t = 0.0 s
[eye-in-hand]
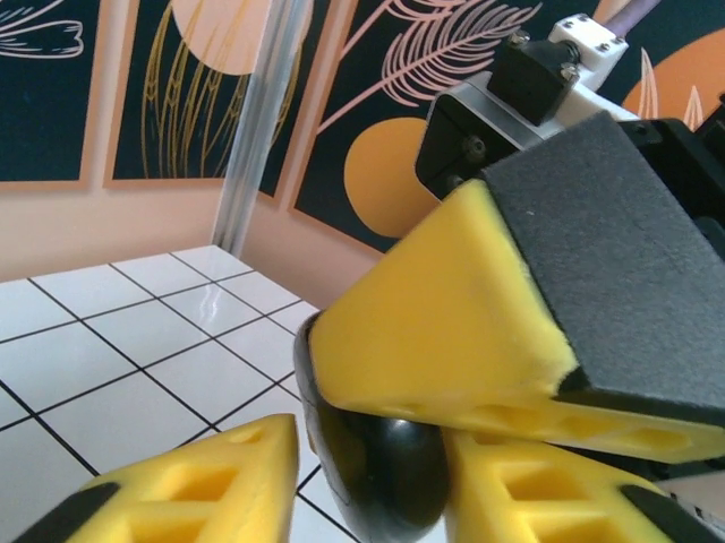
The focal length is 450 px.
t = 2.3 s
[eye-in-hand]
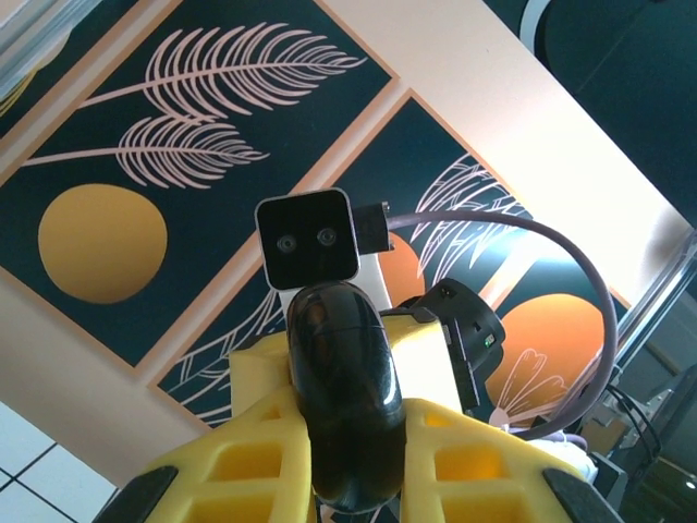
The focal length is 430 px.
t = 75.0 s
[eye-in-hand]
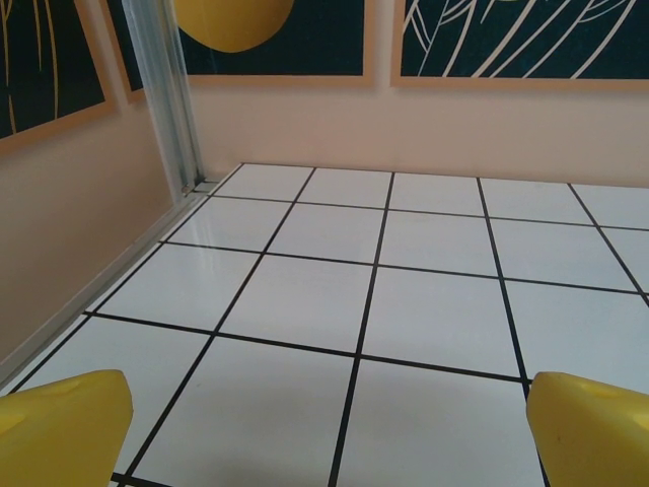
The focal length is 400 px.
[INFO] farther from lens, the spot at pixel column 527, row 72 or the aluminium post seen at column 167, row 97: The aluminium post seen at column 167, row 97.
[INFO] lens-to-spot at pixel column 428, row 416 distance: 219 mm.
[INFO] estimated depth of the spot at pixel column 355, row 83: 458 mm.
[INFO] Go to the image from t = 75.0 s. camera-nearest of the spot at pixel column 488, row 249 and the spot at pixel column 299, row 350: The spot at pixel column 299, row 350.
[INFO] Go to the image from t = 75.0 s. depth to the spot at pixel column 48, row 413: 73 mm.
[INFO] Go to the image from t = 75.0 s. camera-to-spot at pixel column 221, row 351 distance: 262 mm.
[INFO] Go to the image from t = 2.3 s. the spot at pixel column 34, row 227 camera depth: 617 mm.
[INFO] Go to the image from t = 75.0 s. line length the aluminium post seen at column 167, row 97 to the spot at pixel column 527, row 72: 409 mm.
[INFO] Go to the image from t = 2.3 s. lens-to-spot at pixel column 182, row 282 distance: 656 mm.
